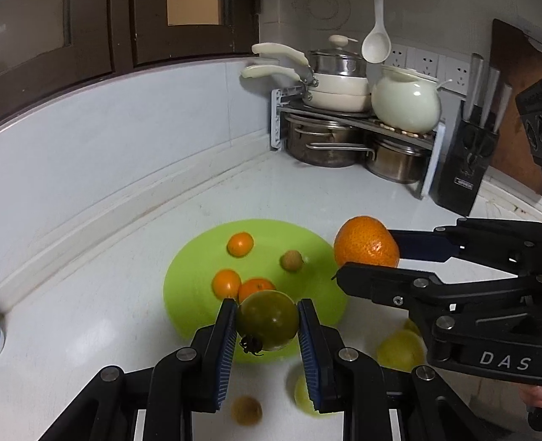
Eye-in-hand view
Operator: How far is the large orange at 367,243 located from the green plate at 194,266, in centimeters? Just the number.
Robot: 24.5
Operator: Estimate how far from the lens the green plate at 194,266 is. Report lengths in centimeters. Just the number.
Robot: 31.8
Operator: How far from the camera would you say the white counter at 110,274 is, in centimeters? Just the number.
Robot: 31.9
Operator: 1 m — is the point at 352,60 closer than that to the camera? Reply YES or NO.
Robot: YES
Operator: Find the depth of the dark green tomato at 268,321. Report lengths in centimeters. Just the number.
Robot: 9.9
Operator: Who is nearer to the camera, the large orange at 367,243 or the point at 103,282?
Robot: large orange at 367,243
